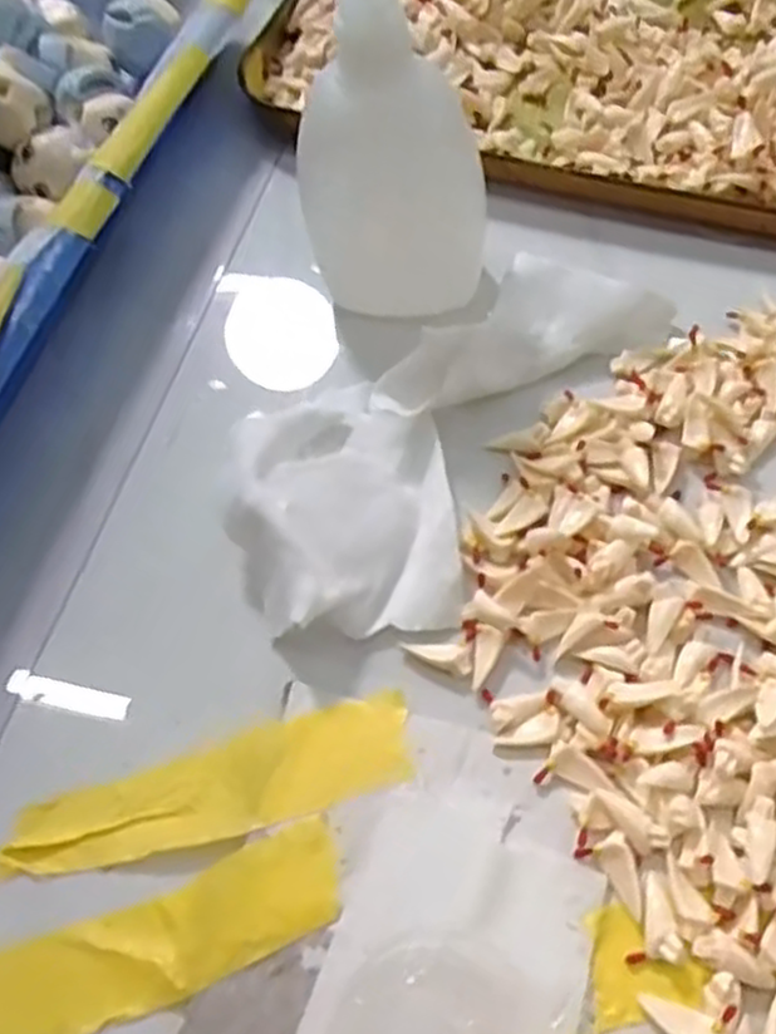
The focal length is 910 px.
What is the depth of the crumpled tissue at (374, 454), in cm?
21.7
